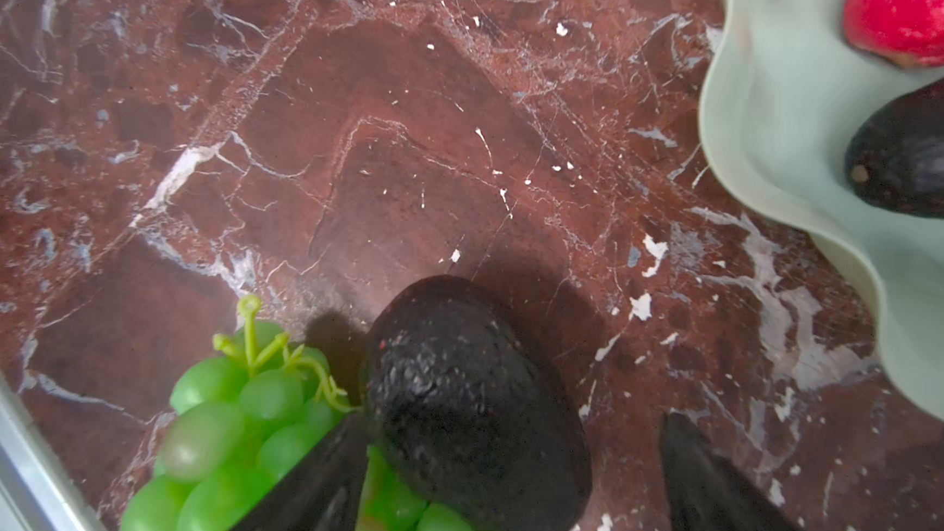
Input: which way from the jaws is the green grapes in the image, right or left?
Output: left
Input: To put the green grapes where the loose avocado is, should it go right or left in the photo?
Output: right
